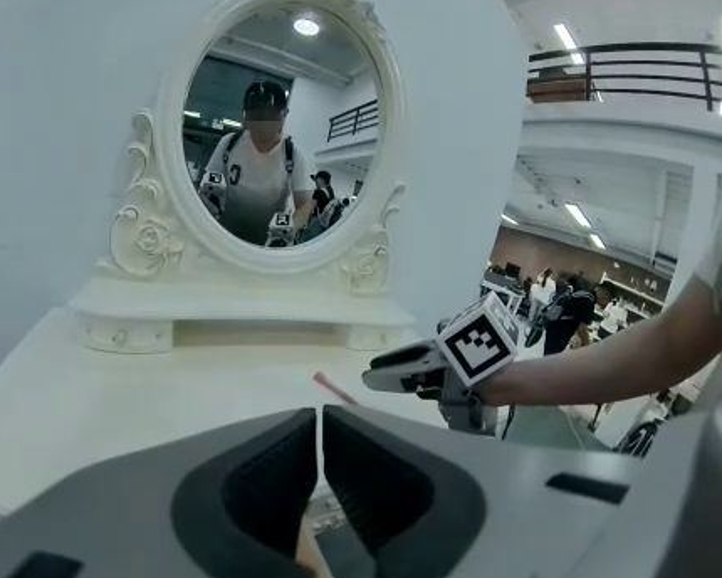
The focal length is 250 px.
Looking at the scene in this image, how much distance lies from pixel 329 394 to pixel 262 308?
0.21m

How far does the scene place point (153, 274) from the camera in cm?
40.2

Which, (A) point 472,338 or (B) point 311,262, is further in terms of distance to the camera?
(B) point 311,262

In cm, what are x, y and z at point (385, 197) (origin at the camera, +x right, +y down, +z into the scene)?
(6.7, -23.4, 63.6)

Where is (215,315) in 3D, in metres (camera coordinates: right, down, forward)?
(-0.253, 0.048, 0.397)

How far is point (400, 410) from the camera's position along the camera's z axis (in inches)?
17.69

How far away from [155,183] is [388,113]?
1.831ft

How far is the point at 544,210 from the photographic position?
4.33 metres

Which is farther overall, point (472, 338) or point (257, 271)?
point (257, 271)

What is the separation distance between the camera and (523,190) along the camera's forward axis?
12.917 ft

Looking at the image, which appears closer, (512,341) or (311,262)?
(512,341)

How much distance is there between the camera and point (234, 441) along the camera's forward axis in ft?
0.22

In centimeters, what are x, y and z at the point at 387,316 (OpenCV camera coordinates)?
(6.6, 7.0, 64.4)

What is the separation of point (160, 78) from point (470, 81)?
884mm

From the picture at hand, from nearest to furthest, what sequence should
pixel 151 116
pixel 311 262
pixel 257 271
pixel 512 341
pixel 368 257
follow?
1. pixel 512 341
2. pixel 151 116
3. pixel 257 271
4. pixel 311 262
5. pixel 368 257

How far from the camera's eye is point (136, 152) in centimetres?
30.7

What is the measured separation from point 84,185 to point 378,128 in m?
0.69

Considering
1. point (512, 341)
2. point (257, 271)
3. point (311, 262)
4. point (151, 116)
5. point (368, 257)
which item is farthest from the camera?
point (368, 257)

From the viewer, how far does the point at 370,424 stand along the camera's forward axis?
8.6 cm

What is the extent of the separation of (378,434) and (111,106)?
0.64m

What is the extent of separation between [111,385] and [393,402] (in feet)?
1.59

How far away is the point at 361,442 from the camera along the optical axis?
0.256ft

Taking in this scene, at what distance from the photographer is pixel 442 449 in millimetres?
67
